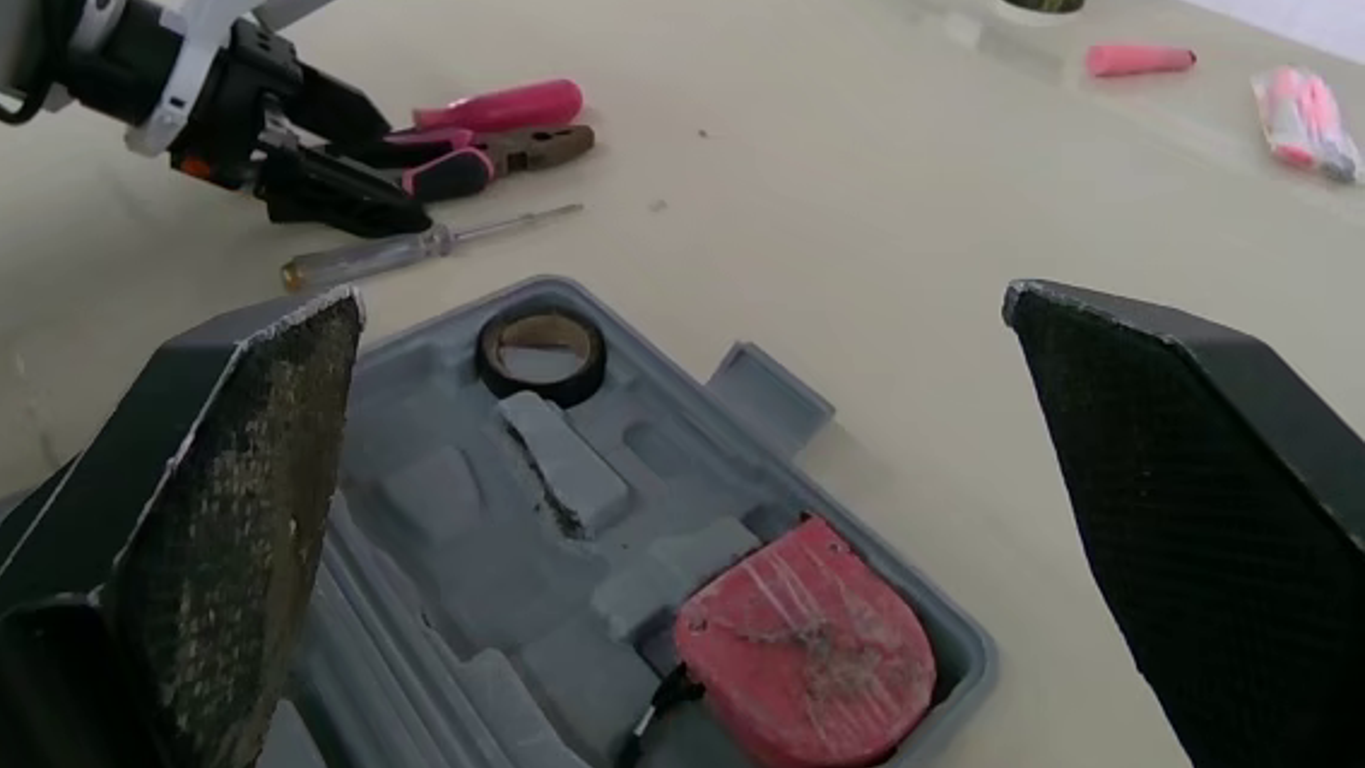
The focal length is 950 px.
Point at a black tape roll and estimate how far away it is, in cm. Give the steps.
Location: (542, 328)
Edges: (477, 357), (605, 357)
Size in pixels = 605 − 477 = 128 px
True size ≈ 4.4 cm
Distance = focal length × true size / size in pixels = 950 × 4.4 / 128 = 32.7 cm
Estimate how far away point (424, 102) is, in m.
0.52
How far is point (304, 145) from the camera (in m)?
0.39
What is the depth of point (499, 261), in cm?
40.2
